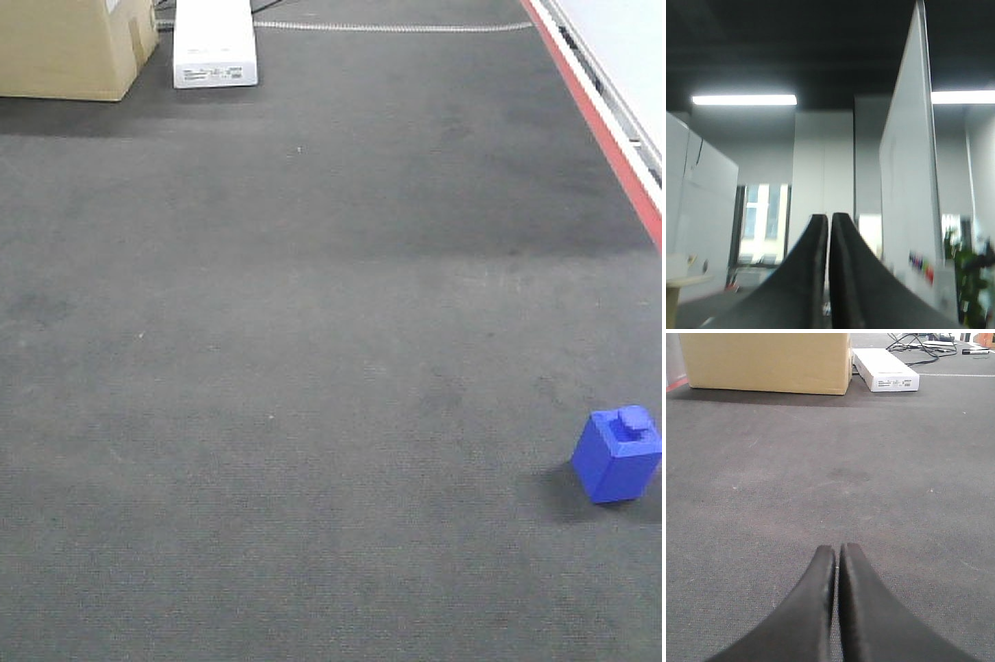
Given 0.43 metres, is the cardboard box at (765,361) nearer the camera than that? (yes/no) no
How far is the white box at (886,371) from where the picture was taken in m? 1.018
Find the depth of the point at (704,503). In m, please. 0.456
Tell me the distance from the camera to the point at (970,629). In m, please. 0.285
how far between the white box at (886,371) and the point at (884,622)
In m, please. 1.043
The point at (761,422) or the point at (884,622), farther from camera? point at (761,422)
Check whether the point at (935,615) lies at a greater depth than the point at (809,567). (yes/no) yes
